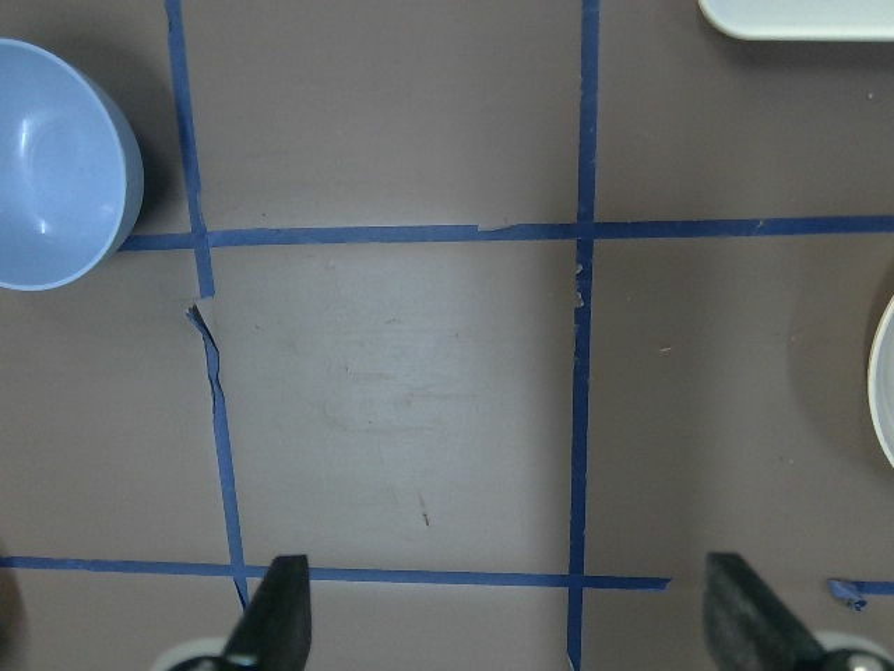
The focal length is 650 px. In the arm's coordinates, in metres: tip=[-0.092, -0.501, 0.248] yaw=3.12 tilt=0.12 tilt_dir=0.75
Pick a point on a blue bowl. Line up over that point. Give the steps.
Blue bowl: at (56, 168)
Spot straight below the gripper: (507, 349)
Offset right in the picture ≈ -0.276 m
Offset up in the picture ≈ 0.119 m
Picture right, in the arm's axes = (cos(yaw), sin(yaw)) = (cos(3.12), sin(3.12)) = (-1.000, 0.022)
Picture up, in the arm's axes = (-sin(yaw), cos(yaw)) = (-0.022, -1.000)
Move = offset right · picture right + offset up · picture up = -0.276 · (-1.000, 0.022) + 0.119 · (-0.022, -1.000) = (0.273, -0.125) m
New position = tip + move = (-0.092, -0.501) + (0.273, -0.125) = (0.181, -0.626) m
Distance to move = √(0.273² + (-0.125)²) = 0.300 m
Lined up before moving (within 0.02 m)? 0.300 ≥ 0.02, so no
